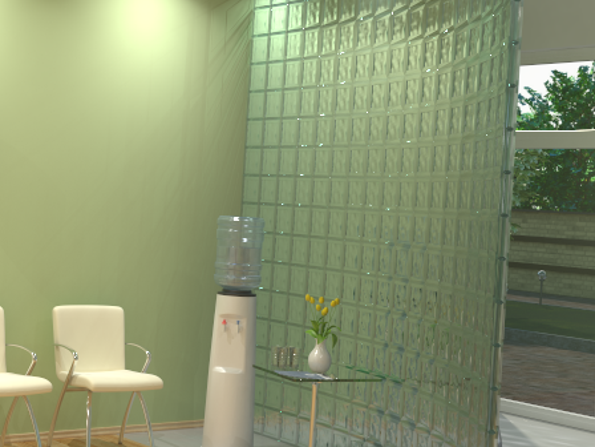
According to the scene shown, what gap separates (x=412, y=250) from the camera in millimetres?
6819

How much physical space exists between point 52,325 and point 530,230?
13.9ft

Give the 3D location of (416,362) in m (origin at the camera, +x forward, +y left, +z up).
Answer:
(6.71, -0.67, -0.78)

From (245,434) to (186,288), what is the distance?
50.2 inches

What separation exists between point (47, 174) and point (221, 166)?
1402 mm

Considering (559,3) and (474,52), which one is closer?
(474,52)

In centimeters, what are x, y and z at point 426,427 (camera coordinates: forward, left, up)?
(653, -71, -112)

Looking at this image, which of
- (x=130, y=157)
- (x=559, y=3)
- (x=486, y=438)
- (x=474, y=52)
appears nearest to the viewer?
(x=486, y=438)

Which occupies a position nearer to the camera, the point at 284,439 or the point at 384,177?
the point at 384,177

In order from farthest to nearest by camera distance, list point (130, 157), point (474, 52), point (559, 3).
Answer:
point (559, 3) → point (130, 157) → point (474, 52)

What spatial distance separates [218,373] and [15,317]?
1.33m

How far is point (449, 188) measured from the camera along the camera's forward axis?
642cm

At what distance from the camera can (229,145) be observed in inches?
330

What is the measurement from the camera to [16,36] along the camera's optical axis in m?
7.25

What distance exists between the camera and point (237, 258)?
24.1ft

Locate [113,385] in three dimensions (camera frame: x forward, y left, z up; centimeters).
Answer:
(693, 109, -95)

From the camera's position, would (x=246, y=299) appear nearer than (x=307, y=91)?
Yes

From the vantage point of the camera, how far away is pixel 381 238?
7154 millimetres

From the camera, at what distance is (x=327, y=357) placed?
23.1 ft

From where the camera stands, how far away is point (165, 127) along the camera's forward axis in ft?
26.3

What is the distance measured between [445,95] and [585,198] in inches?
131

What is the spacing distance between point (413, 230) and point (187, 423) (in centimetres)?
244

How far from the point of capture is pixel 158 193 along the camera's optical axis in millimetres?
8011
